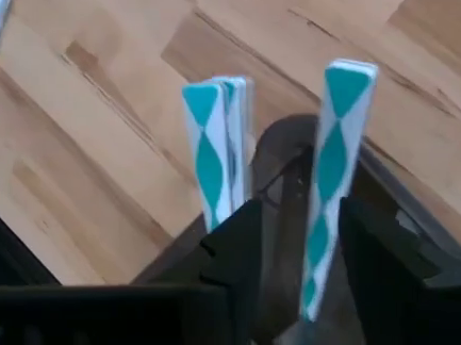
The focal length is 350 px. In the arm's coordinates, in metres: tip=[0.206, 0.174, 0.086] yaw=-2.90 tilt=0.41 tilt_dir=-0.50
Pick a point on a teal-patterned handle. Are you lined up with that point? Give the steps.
Teal-patterned handle: at (327, 175)
Going straight down, the gripper lands at: (311, 202)
Error right in the image ≈ 0.006 m
Error up in the image ≈ 0.011 m
Image right, in the arm's axes = (cos(yaw), sin(yaw)) = (cos(-2.90), sin(-2.90)) = (-0.971, -0.239)
Image up, in the arm's axes = (-sin(yaw), cos(yaw)) = (0.239, -0.971)
Move = error right × image right + error up × image up = 0.006 × (-0.971, -0.239) + 0.011 × (0.239, -0.971) = (-0.003, -0.012) m
Goal = tip + move = (0.206, 0.174) + (-0.003, -0.012) = (0.203, 0.162) m
Length of the move = √((-0.003)² + (-0.012)²) = 0.012 m
Lined up (within 0.02 m)? 0.012 < 0.02, so yes
